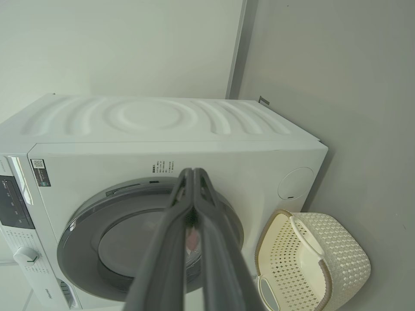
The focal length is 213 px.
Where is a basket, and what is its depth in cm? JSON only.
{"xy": [346, 255], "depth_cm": 43.3}
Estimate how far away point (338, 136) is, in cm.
50.9
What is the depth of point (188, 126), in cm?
56.1
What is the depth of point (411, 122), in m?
0.358
